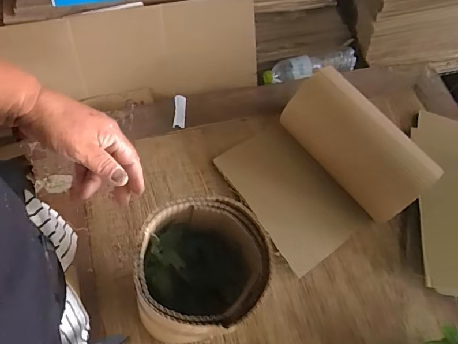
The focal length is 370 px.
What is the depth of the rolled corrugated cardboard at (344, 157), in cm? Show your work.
Endpoints: (265, 231), (392, 121)
Actual size ≈ 31.8 cm
Apparent size = √((392 - 265)² + (231 - 121)²) = 168 px
Distance = focal length × actual size / apparent size = 370 × 31.8 / 168 = 70.0 cm
